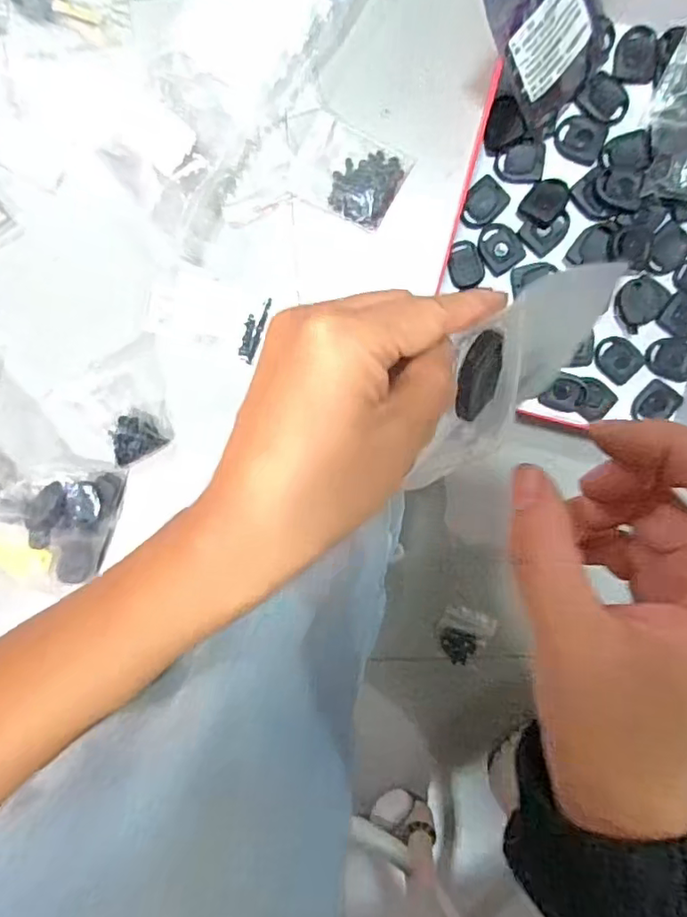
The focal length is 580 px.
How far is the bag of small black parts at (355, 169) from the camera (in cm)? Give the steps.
Edges: (284, 122), (401, 187)
Real span ≈ 11.2 cm
Span in pixels = √((401 − 284)² + (187 − 122)²) = 134 px
Depth = focal length × real span / span in pixels = 580 × 11.2 / 134 = 48.5 cm
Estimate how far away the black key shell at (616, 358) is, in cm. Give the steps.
Edges: (600, 342), (634, 375)
Real span ≈ 3.9 cm
Span in pixels = √((634 − 600)² + (375 − 342)²) = 47 px
Depth = focal length × real span / span in pixels = 580 × 3.9 / 47 = 48.1 cm
